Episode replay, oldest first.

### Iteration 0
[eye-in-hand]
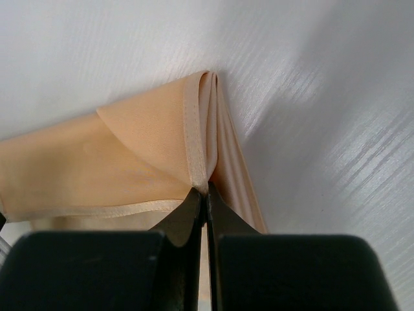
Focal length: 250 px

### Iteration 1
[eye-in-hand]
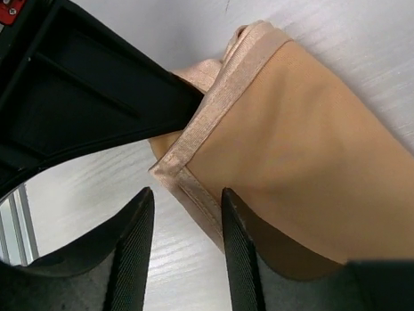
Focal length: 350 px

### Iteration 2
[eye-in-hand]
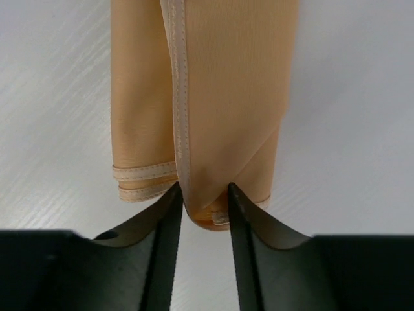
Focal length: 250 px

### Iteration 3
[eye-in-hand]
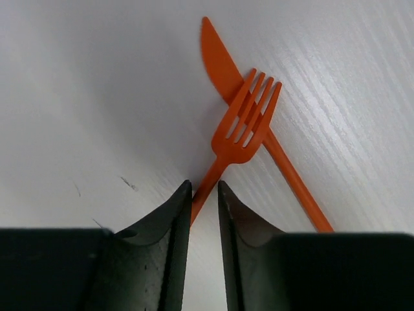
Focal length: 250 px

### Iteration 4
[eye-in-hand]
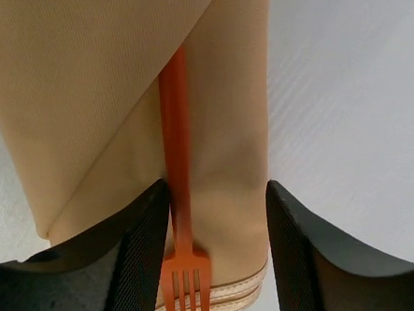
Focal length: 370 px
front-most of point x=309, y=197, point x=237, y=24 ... point x=237, y=24
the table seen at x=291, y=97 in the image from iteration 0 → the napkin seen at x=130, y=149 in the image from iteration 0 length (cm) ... 10.3
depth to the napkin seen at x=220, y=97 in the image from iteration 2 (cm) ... 12.9
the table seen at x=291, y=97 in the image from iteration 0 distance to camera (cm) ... 12.9
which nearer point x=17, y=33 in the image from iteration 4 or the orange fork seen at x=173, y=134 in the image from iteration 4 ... point x=17, y=33 in the image from iteration 4
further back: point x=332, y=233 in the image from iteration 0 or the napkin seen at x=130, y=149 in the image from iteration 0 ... napkin seen at x=130, y=149 in the image from iteration 0
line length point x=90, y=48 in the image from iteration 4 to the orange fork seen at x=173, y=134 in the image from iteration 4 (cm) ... 4.1
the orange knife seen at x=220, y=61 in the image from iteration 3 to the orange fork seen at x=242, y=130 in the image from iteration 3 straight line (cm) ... 3.7
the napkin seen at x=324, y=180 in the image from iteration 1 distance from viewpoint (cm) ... 13.2
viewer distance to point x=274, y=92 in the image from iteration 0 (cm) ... 13.2
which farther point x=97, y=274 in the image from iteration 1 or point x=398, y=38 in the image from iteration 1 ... point x=398, y=38 in the image from iteration 1
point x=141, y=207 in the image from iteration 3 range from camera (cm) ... 16.6
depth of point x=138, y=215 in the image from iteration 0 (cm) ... 18.9
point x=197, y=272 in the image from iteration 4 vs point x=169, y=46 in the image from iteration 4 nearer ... point x=169, y=46 in the image from iteration 4
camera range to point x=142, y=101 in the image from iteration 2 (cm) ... 12.9
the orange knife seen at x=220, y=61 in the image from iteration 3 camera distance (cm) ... 12.8
